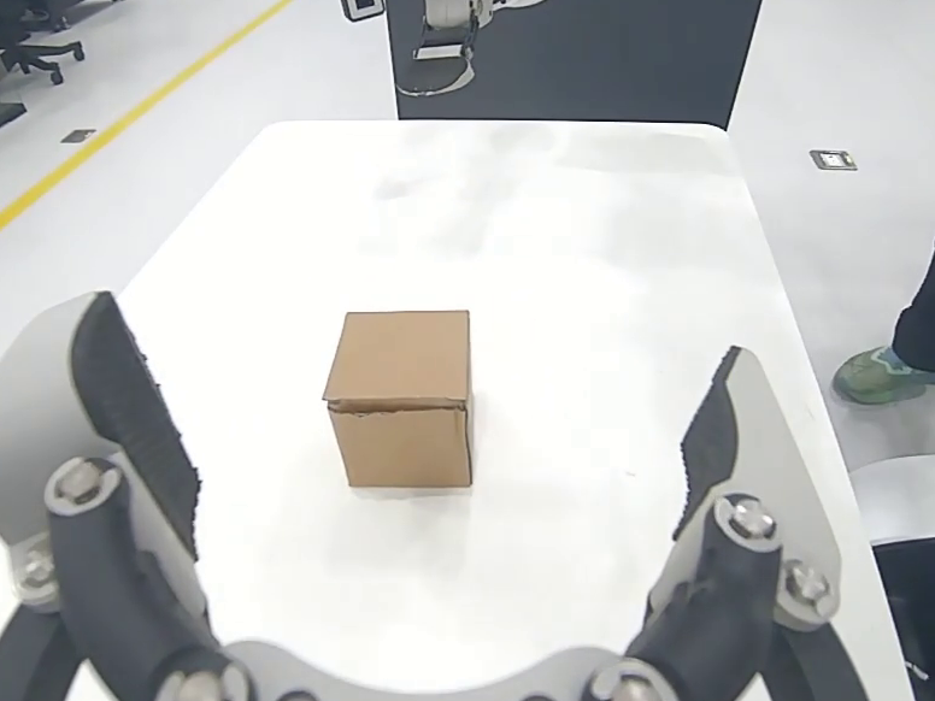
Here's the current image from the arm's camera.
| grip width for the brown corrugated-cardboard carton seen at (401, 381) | 3.2 inches. |
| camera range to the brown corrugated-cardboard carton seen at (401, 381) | 13.1 inches. |
